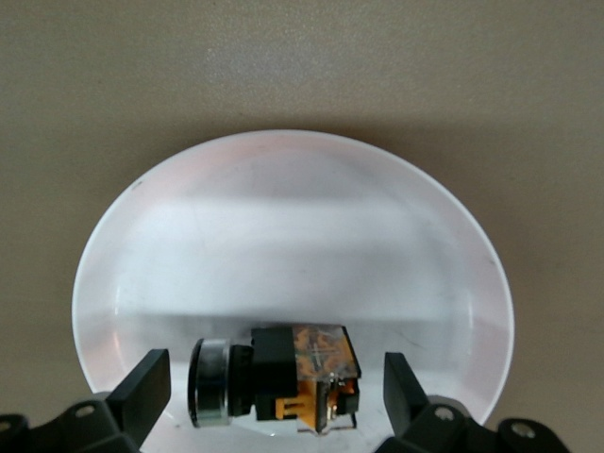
The spot at pixel (124, 404) has a depth from the camera of 11.3cm.
Of the spot at pixel (366, 413) and the spot at pixel (260, 233), nearest the camera position is the spot at pixel (260, 233).
The estimated depth of the pink plate seen at (293, 236) from the camera is 15.6cm.
